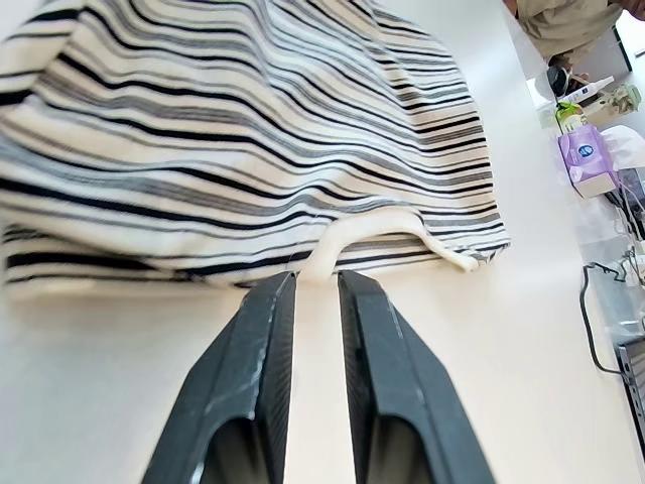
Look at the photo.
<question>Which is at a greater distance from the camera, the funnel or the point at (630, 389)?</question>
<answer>I can't answer that: there isn't a funnel in the photo.</answer>
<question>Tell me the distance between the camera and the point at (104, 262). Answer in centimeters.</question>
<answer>Around 11 cm.</answer>
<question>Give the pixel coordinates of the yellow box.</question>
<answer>I can't see the yellow box here.</answer>
